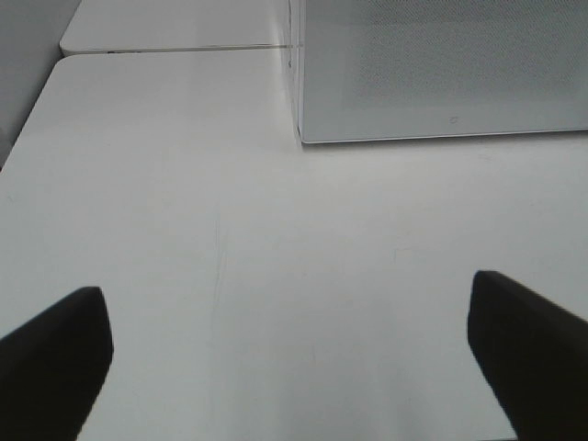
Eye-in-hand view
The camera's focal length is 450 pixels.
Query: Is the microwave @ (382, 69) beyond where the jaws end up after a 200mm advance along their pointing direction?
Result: yes
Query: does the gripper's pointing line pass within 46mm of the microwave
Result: no
